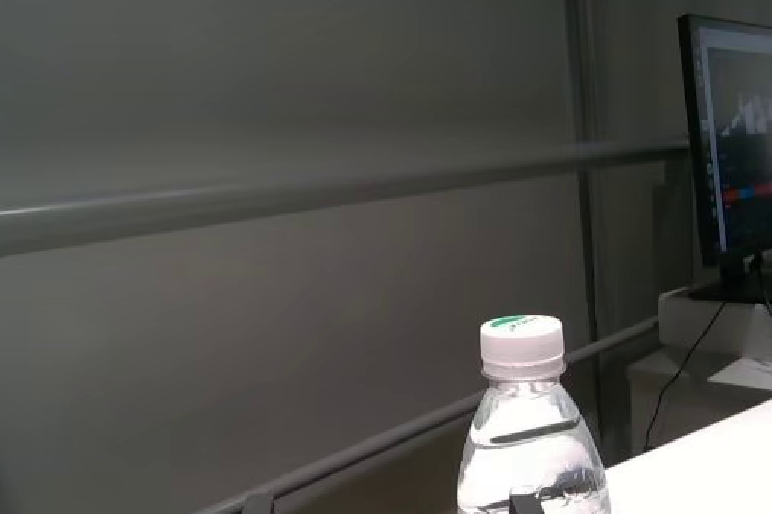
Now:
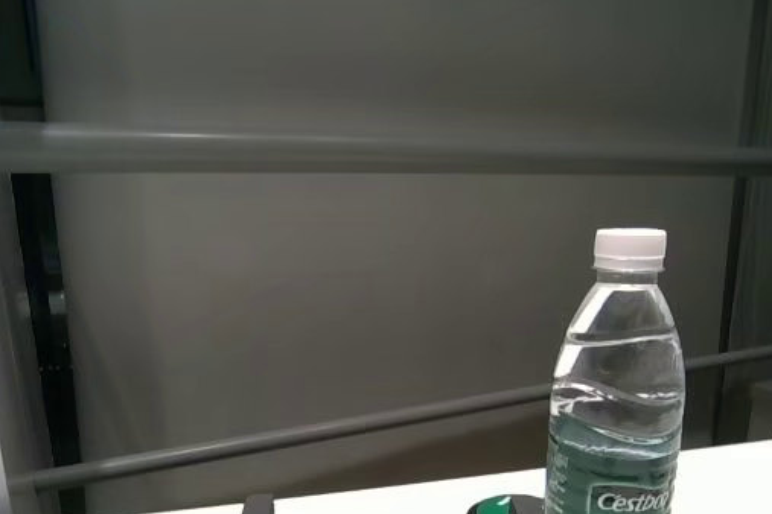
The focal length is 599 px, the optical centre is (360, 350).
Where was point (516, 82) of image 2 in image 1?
[356, 107]
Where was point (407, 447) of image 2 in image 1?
[312, 502]
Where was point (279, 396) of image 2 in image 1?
[161, 483]
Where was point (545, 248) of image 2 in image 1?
[415, 269]
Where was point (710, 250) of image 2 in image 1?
[566, 242]
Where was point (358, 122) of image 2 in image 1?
[195, 171]
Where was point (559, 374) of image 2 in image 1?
[468, 505]
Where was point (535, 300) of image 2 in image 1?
[414, 323]
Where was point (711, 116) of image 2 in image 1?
[545, 116]
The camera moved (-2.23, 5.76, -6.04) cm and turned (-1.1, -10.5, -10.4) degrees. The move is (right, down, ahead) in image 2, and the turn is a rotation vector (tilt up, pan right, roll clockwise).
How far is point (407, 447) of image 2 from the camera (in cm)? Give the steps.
In image 1: (312, 502)
Lens distortion: small
Without the rotation = (312, 502) rotated by (1.1, 10.5, 10.4) degrees = (396, 488)
Shift in y = 488 − 447 = 41 px
Pixels from centre = 488 − 350 = 138 px
Depth = (focal length × move down − pixels from centre × move ahead) / shift = (599 × 5.76 − 138 × (-6.04)) / 41 = (3450.24 − (-833.52)) / 41 = 4283.76 / 41 = 104.5 cm
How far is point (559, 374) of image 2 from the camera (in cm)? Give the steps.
In image 1: (468, 505)
Lens distortion: small
Without the rotation = (468, 505) rotated by (1.1, 10.5, 10.4) degrees = (554, 528)
Shift in y = 528 − 374 = 154 px
Pixels from centre = 528 − 350 = 178 px
Depth = (focal length × move down − pixels from centre × move ahead) / shift = (599 × 5.76 − 178 × (-6.04)) / 154 = (3450.24 − (-1075.12)) / 154 = 4525.36 / 154 = 29.4 cm
